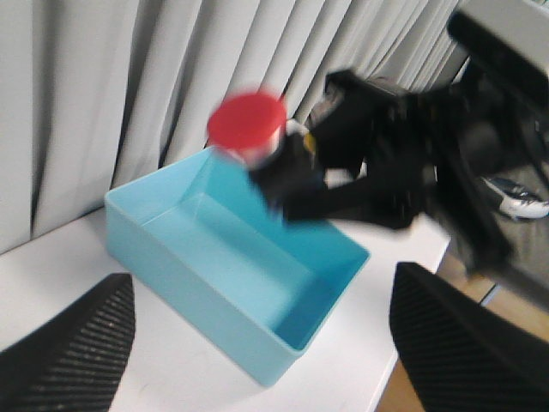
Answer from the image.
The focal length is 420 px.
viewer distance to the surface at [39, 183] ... 52 cm
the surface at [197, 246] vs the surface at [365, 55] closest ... the surface at [197, 246]
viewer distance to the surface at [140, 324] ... 52 cm
